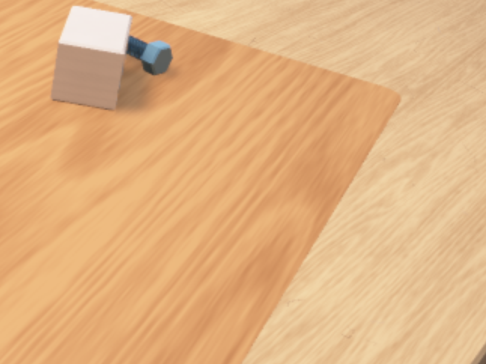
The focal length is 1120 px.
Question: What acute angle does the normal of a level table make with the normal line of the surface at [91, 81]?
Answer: ~90°

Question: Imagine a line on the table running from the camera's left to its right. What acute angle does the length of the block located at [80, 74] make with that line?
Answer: ~89°

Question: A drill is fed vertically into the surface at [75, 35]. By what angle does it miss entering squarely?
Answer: ~1°

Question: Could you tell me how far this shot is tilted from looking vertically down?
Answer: ~64°

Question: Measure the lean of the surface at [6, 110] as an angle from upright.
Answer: ~90°

